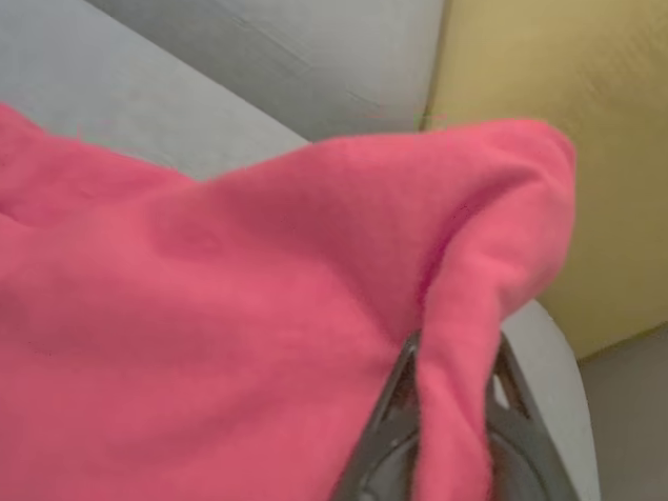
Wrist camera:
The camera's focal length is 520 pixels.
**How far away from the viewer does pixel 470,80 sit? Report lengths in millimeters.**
488 millimeters

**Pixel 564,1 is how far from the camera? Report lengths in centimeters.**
40.2 centimeters

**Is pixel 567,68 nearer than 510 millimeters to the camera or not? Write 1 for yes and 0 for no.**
1

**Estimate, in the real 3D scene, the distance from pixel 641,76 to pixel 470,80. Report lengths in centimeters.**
18.5 centimeters

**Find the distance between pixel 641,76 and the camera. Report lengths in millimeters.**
324 millimeters

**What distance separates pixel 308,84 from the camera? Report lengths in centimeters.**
44.7 centimeters

